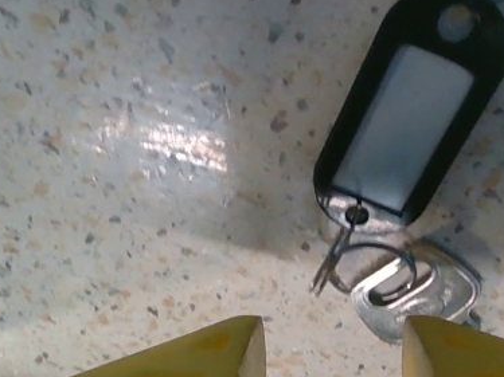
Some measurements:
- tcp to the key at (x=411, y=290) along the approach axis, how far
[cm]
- 1.7 cm
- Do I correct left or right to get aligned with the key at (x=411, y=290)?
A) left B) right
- B
